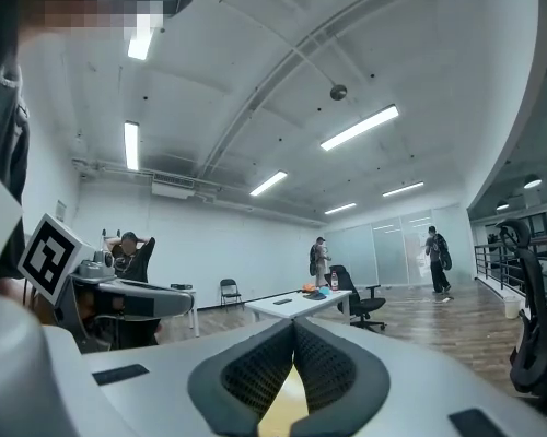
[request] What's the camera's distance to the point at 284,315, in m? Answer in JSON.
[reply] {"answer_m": 1.006}
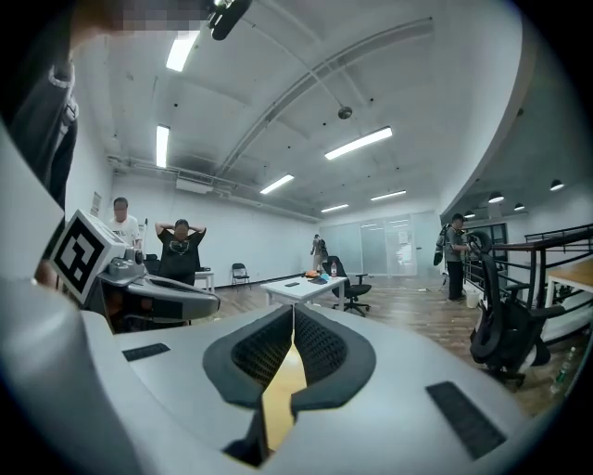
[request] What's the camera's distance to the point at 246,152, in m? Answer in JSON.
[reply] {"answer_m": 3.380}
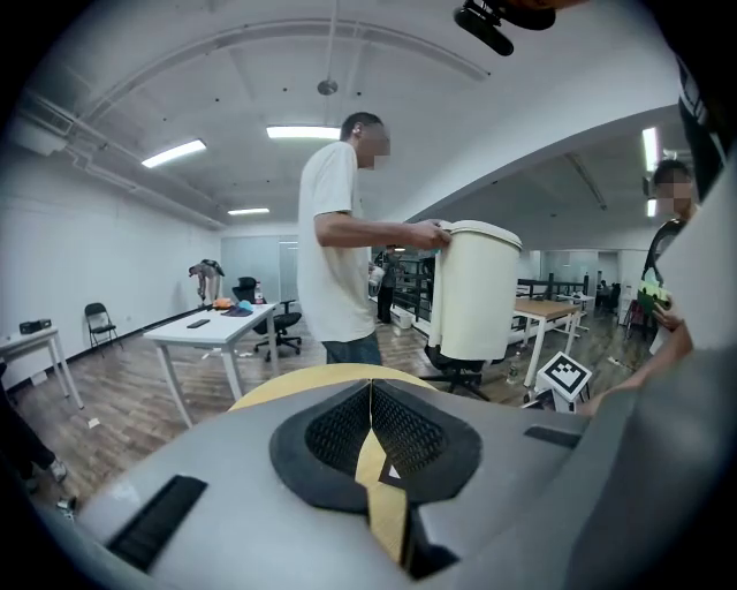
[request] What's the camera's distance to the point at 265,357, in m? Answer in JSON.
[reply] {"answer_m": 2.012}
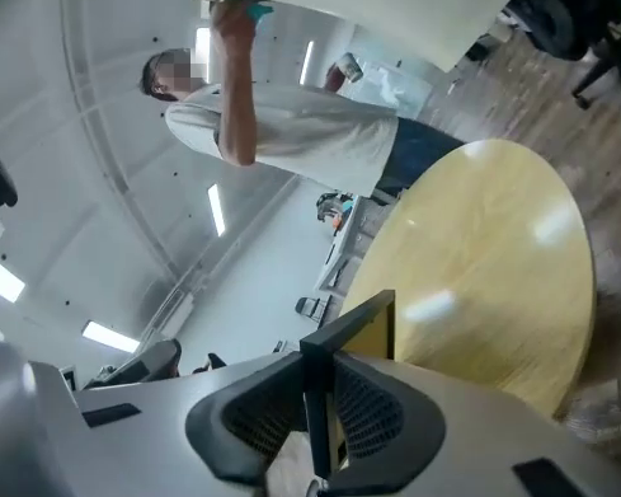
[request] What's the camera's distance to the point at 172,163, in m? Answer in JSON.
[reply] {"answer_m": 2.845}
